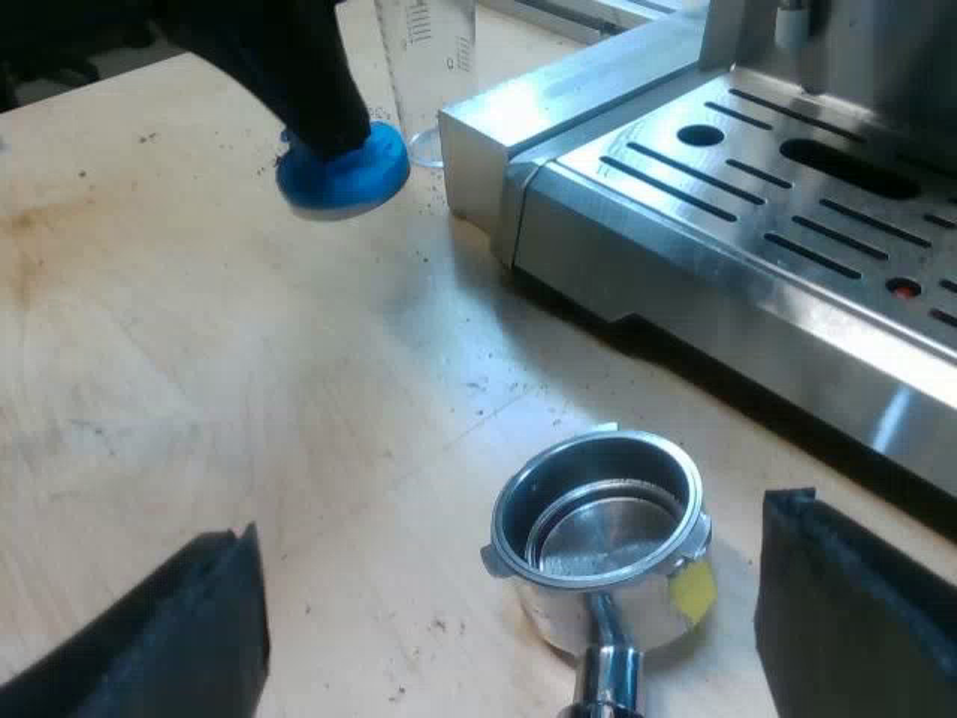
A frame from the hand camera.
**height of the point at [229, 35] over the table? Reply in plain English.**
Its height is 132 mm.

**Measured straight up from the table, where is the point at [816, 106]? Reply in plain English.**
It's 57 mm up.

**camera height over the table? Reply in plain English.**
The camera is at 236 mm.

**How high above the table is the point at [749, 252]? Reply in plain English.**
It's 56 mm up.

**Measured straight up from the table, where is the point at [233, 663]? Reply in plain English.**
Its height is 148 mm.

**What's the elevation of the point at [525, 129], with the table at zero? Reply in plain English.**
Its height is 51 mm.

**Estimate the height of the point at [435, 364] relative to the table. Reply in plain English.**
It's 0 mm up.

